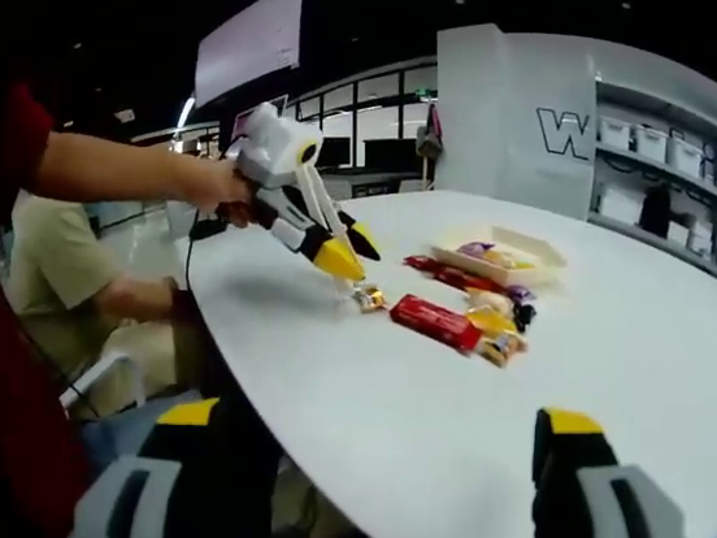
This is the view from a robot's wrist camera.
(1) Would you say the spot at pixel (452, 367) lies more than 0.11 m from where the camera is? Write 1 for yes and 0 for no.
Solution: 1
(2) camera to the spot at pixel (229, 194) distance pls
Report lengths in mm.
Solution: approximately 257 mm
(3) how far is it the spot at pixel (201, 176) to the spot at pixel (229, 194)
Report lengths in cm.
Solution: approximately 3.9 cm
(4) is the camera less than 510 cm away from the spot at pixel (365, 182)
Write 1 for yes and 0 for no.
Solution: 1
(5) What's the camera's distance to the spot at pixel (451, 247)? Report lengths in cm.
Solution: approximately 41.4 cm
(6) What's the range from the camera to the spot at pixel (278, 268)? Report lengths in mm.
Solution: approximately 368 mm
